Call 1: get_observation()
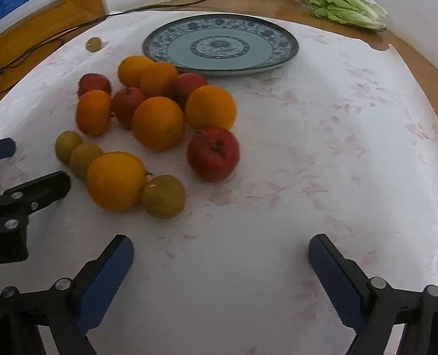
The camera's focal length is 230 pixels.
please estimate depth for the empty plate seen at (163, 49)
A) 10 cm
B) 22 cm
B) 22 cm
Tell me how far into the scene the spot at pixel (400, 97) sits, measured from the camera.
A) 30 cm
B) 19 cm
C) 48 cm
B) 19 cm
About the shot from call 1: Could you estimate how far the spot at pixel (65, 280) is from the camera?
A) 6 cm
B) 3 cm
A) 6 cm
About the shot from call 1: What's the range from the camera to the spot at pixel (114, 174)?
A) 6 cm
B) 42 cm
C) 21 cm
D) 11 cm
D) 11 cm
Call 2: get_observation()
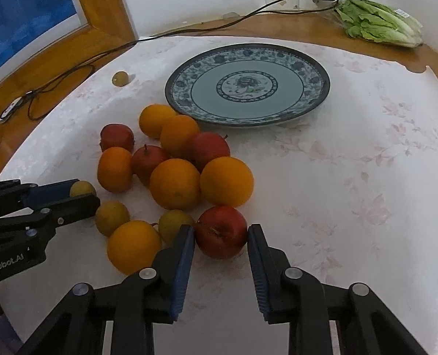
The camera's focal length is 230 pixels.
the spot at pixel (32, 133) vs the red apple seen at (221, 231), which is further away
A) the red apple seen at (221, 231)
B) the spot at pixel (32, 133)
B) the spot at pixel (32, 133)
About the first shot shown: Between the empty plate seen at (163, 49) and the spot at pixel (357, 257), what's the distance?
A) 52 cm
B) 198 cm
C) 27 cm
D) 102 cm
C) 27 cm
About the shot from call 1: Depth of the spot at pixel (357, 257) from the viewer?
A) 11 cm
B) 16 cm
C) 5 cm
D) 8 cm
A) 11 cm
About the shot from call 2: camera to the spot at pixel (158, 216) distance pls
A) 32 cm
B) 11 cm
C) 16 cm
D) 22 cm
C) 16 cm
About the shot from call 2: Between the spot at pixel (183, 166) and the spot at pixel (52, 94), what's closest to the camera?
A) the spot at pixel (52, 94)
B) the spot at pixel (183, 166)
B) the spot at pixel (183, 166)
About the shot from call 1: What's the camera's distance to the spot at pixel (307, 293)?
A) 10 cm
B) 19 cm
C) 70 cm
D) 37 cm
A) 10 cm
